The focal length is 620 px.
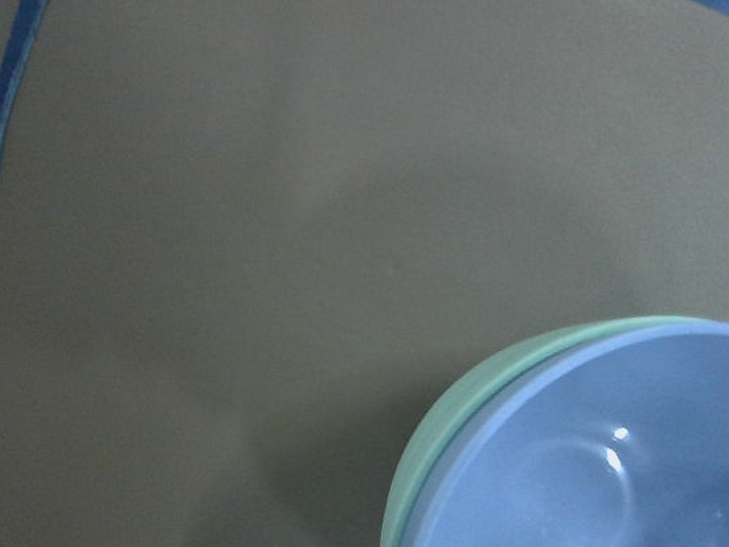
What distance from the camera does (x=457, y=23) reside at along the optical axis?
220mm

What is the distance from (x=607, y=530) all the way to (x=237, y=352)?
0.464 ft

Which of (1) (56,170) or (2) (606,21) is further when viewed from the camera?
(2) (606,21)

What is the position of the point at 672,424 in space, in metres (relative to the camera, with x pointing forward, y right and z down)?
(0.203, 0.101, 0.049)

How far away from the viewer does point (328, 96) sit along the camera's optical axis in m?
0.214

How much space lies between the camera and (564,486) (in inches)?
8.23

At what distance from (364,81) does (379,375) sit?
4.08 inches

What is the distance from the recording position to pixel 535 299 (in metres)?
0.229

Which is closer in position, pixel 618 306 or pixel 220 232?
pixel 220 232

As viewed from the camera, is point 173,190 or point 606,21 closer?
point 173,190

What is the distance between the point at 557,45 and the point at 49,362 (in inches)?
8.24

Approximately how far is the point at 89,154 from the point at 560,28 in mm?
170

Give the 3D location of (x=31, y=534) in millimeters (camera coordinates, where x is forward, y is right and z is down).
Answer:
(204, -114, 89)

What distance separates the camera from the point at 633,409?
20.4 centimetres

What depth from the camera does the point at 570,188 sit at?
0.230 m

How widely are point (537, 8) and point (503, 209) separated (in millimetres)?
72

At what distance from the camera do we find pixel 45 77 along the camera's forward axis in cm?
20.0

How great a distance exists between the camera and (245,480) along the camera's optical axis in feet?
0.707

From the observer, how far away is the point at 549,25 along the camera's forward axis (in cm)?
22.5

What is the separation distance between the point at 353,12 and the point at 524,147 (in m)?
0.077

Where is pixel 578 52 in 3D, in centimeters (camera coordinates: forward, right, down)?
(22.8, 7.8, -8.0)
